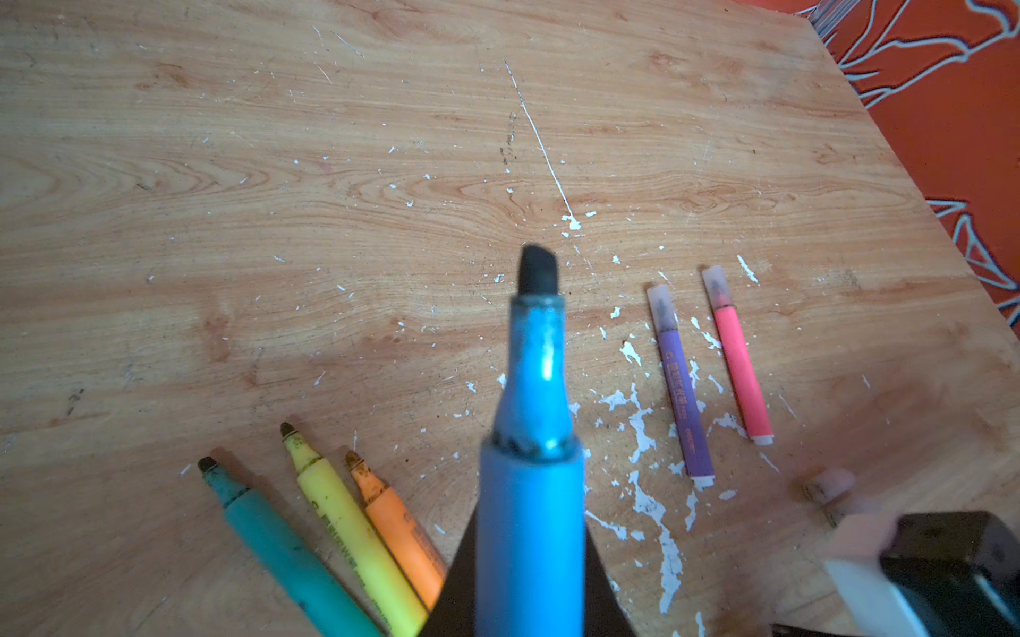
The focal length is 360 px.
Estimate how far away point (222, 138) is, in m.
0.236
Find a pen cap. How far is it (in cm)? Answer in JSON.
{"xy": [717, 286], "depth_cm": 29.9}
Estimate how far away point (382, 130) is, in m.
0.274
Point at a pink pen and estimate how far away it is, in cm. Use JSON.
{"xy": [734, 346], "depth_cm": 28.0}
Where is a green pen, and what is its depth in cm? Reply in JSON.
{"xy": [271, 538], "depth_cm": 16.2}
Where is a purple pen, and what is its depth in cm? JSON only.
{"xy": [674, 361], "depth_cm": 25.8}
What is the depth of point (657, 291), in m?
0.279
